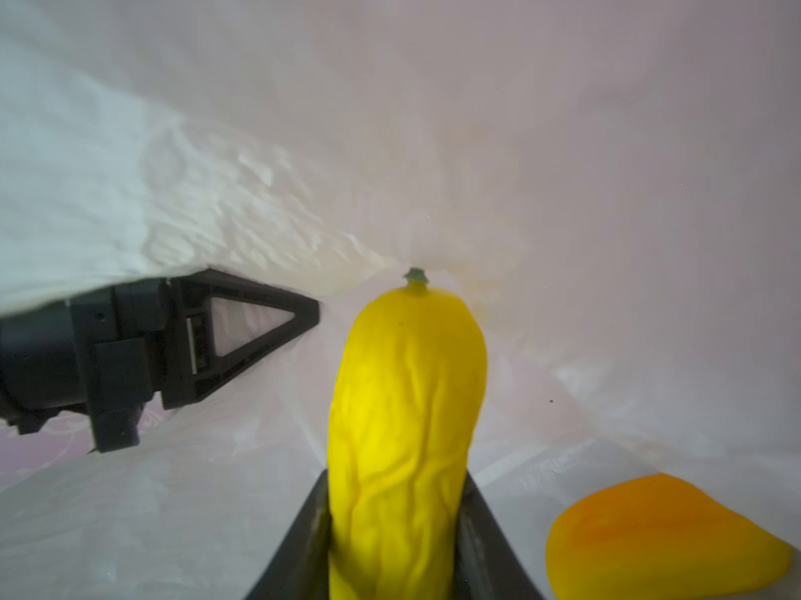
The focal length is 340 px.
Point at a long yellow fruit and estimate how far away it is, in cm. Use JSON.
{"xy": [404, 414], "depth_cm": 6.4}
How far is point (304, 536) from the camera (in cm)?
6.8
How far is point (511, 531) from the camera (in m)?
0.249
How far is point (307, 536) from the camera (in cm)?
6.8
